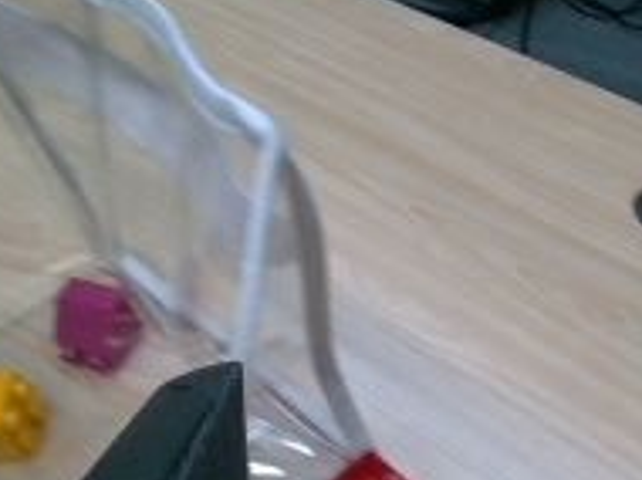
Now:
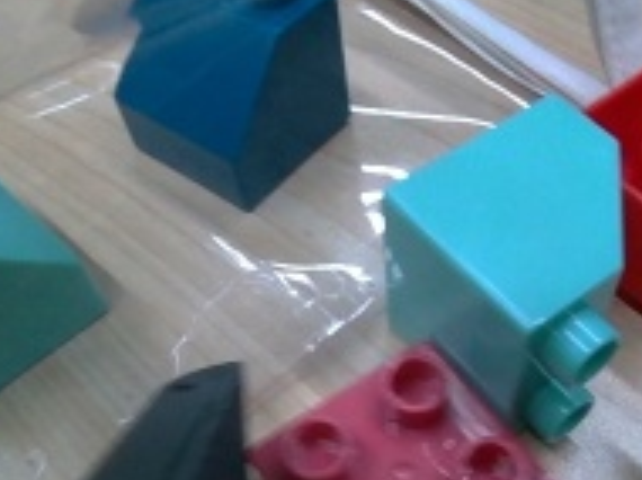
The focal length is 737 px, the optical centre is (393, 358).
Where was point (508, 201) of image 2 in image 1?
out of view
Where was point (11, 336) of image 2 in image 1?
out of view
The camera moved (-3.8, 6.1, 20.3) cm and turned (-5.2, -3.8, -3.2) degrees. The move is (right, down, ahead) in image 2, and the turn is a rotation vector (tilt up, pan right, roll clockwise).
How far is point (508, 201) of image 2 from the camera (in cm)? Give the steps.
Match in image 1: out of view, so can't triangulate
Depth ≈ 9.4 cm
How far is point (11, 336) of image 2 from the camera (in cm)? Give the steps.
Match in image 1: out of view, so can't triangulate
Depth ≈ 11.2 cm
